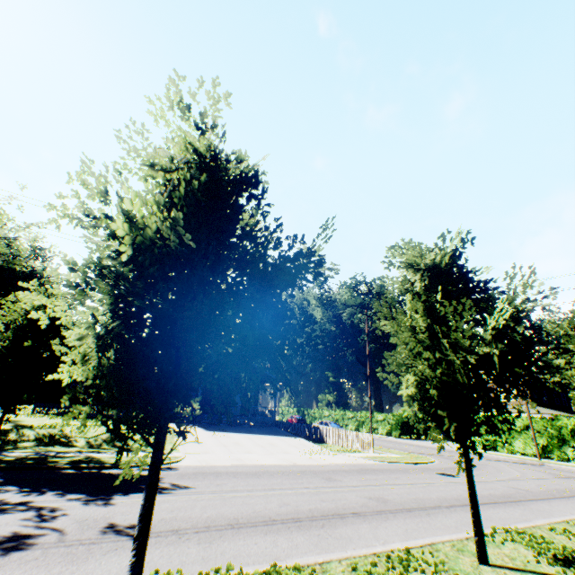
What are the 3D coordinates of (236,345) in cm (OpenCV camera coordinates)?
(-87, 100, 495)

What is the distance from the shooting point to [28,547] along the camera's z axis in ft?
16.3

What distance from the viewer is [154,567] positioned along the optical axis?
4.68 meters

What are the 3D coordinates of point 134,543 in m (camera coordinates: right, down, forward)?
(-1.73, 2.89, 3.25)

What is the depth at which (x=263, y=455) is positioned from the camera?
1596 centimetres

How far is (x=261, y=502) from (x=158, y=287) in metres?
7.64

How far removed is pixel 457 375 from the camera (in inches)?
241

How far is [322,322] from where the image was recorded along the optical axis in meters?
74.8

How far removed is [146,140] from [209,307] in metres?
2.58

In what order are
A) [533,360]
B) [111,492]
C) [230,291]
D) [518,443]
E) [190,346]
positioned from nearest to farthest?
[190,346] → [230,291] → [533,360] → [111,492] → [518,443]

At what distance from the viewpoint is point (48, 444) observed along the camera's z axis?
14.5 m

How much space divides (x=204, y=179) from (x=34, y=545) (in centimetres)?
697

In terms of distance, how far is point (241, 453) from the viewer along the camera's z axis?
16500 millimetres

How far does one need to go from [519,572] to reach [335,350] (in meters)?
70.3

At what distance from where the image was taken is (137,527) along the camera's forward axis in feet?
10.8

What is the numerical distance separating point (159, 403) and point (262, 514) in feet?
20.2

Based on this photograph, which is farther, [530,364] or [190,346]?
[530,364]

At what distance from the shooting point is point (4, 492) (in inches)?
297

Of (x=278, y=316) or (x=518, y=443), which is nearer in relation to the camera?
(x=278, y=316)

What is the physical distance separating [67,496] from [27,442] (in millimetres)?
10404

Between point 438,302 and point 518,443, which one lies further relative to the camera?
point 518,443

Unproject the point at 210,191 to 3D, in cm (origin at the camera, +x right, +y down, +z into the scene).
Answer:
(-119, -148, 446)

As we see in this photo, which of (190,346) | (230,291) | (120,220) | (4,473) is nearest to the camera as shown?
(120,220)
